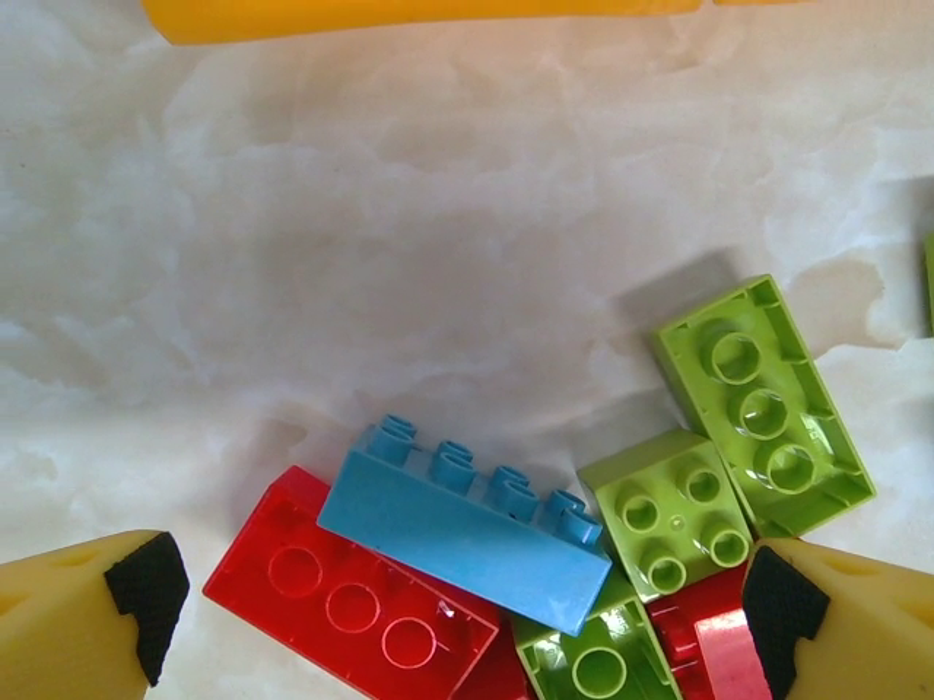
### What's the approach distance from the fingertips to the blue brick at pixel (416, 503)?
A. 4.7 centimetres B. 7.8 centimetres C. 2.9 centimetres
C

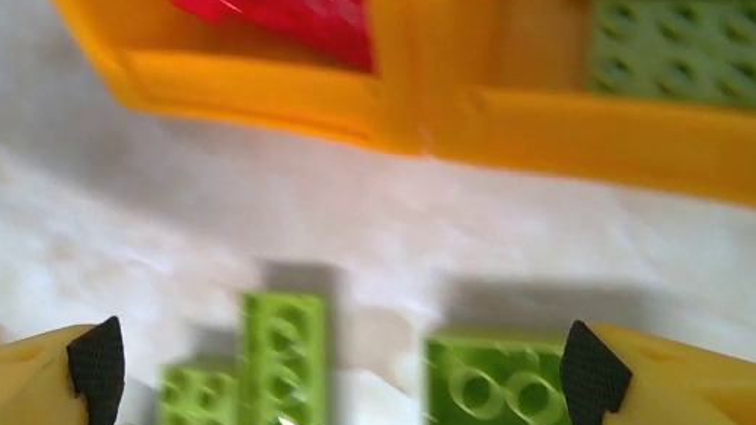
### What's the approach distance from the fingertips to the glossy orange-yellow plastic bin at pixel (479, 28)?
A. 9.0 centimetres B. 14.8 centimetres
A

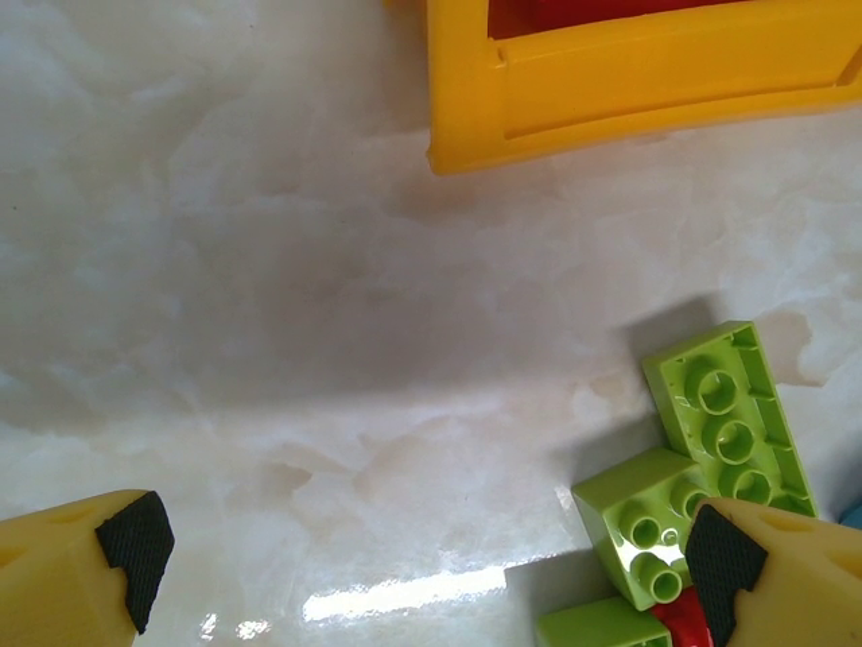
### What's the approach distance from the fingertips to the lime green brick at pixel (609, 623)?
2.7 centimetres

